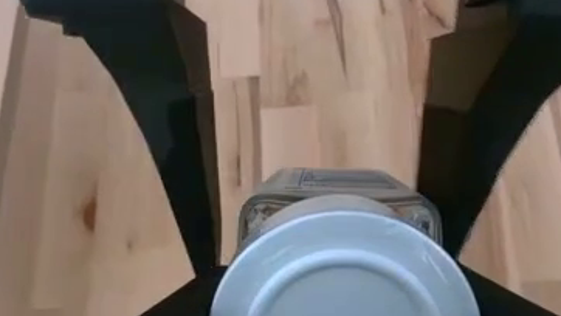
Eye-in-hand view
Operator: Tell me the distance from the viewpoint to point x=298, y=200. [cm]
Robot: About 9.5 centimeters.
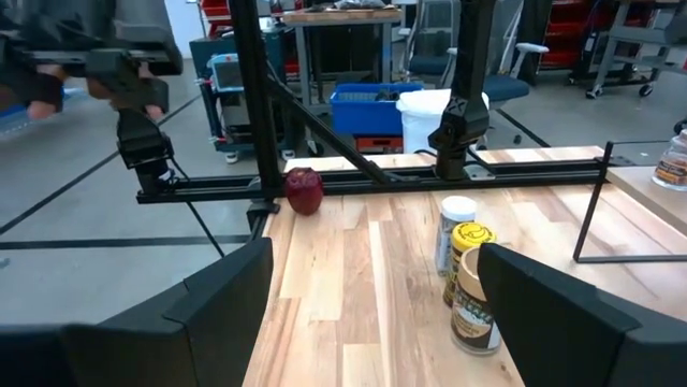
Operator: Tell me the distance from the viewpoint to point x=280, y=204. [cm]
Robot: About 68.8 centimeters.
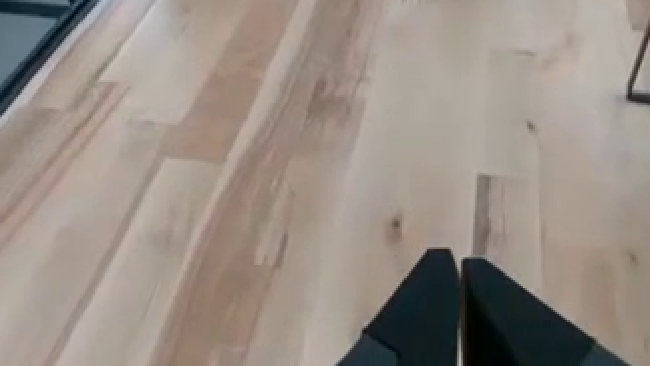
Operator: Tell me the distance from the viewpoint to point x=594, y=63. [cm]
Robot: About 53.7 centimeters.
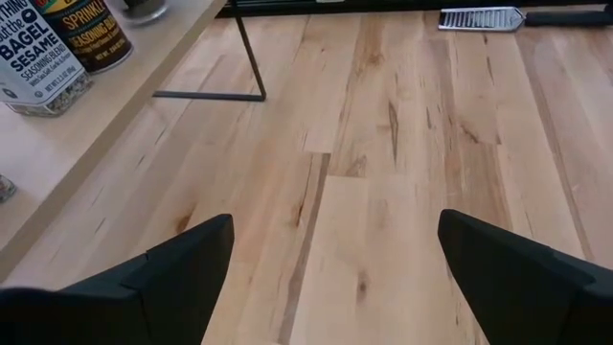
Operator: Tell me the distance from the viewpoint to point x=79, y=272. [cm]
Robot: About 30.3 centimeters.
